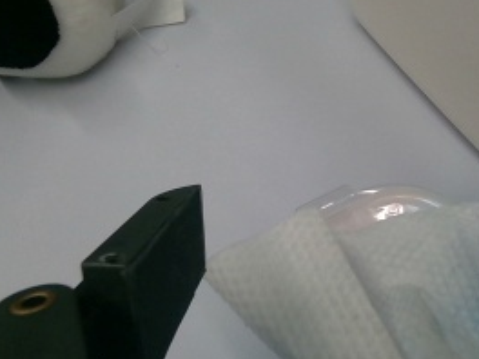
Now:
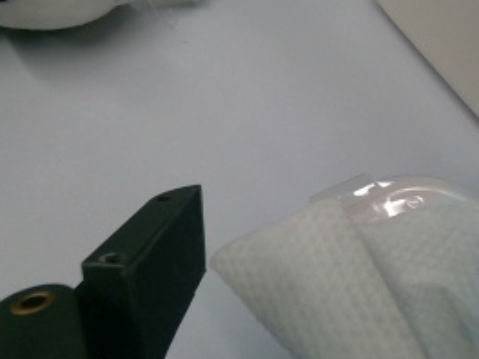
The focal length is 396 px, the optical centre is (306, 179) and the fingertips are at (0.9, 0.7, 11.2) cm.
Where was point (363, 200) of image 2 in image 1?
[345, 210]
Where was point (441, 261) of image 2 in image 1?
[418, 264]
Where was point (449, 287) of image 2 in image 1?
[424, 287]
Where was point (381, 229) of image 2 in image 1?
[362, 236]
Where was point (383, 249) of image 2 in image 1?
[364, 254]
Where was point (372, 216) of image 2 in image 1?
[354, 224]
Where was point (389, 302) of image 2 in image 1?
[363, 300]
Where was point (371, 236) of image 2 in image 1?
[351, 243]
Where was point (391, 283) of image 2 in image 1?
[368, 285]
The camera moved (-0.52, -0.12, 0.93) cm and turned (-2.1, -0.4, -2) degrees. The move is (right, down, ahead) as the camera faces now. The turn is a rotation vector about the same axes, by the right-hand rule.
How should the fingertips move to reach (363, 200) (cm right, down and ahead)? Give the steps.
Same point in image 1: (345, 210)
Lens distortion: small
Without the rotation = (345, 210) rotated by (2.1, 0.4, 2) degrees = (347, 197)
Parallax in x = 347 - 363 = -16 px
Pixels from centre = 347 - 306 = 41 px
Depth = (focal length · move right - pixels from centre · move ahead) / parallax = (396 · (-0.52) - 41 · 0.93) / (-16) = (-205.92 - 38.13) / (-16) = -244.05 / (-16) = 15.3 cm
Right of the camera = (x - centre x) · depth / focal length = (363 - 306) · 15.3 / 396 = 2.2 cm
Down from the camera = (y - centre y) · depth / focal length = (200 - 179) · 15.3 / 396 = 0.8 cm
From the fingertips = (right, down, depth) - fingertips = (2.2, 0.8, 15.3) - (0.9, 0.7, 11.2) = (1.3, 0.1, 4.1) cm
Would closing now pinch that exact spot? no
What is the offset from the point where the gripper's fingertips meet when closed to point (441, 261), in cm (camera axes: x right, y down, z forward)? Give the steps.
Same point in image 1: (418, 264)
Lens distortion: small
Without the rotation = (418, 264) rotated by (2.1, 0.4, 2) degrees = (417, 253)
Parallax in x = 417 - 441 = -24 px
Pixels from centre = 417 - 306 = 111 px
Depth = (focal length · move right - pixels from centre · move ahead) / parallax = (396 · (-0.52) - 111 · 0.93) / (-24) = (-205.92 - 103.23) / (-24) = -309.15 / (-24) = 12.9 cm
Right of the camera = (x - centre x) · depth / focal length = (441 - 306) · 12.9 / 396 = 4.4 cm
Down from the camera = (y - centre y) · depth / focal length = (261 - 179) · 12.9 / 396 = 2.7 cm
From the fingertips = (right, down, depth) - fingertips = (4.4, 2.7, 12.9) - (0.9, 0.7, 11.2) = (3.5, 2.0, 1.7) cm
Would closing now pinch that exact spot? no
